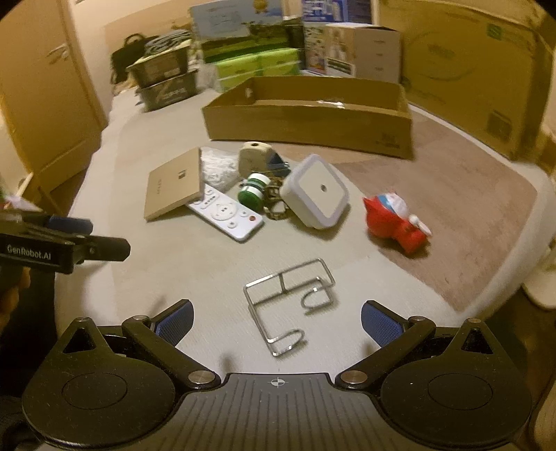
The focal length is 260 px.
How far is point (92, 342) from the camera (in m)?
0.06
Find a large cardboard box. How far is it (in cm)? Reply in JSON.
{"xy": [346, 113], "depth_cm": 32.3}
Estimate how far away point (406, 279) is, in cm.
21.8
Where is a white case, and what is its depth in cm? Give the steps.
Location: (313, 191)
Endpoints: (293, 168), (338, 218)
Apparent span = √((338 - 293)² + (218 - 168)²) = 67 px
Actual span ≈ 6.8 cm
Distance = focal length × actual span / apparent span = 260 × 6.8 / 67 = 26.4 cm
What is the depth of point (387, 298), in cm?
20.9
